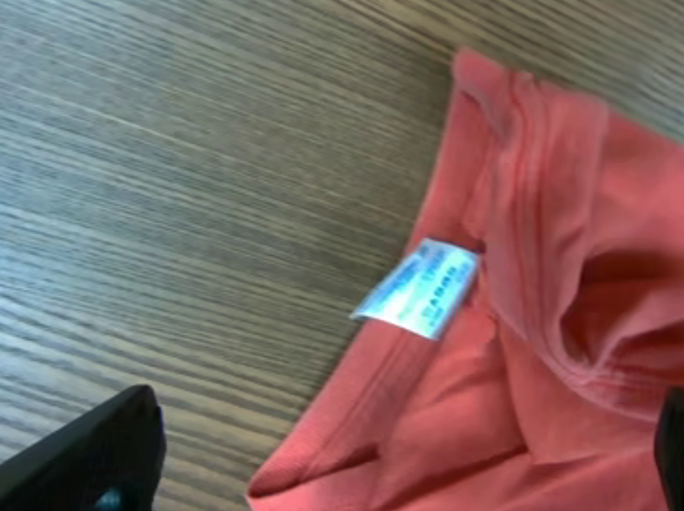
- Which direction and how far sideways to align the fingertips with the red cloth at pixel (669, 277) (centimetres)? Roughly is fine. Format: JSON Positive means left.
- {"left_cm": -9}
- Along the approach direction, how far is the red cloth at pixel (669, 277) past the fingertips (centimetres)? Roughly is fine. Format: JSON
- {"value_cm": 10}
